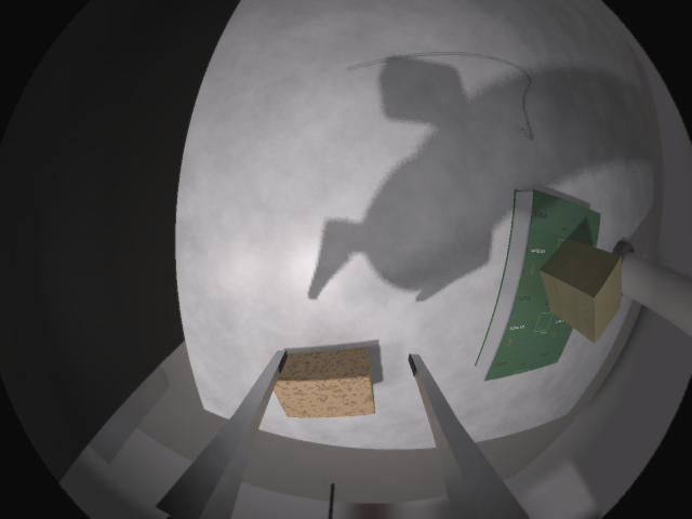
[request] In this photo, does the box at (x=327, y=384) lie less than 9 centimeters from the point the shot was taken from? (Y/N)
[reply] N
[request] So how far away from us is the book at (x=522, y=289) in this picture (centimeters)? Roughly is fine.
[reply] 15 centimeters
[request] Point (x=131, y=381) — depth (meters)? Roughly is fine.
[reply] 0.21 meters
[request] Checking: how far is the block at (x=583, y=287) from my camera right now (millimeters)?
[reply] 95 millimeters
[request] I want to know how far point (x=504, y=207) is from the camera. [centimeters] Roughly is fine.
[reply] 16 centimeters
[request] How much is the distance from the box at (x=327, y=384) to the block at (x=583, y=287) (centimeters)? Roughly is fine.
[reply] 21 centimeters
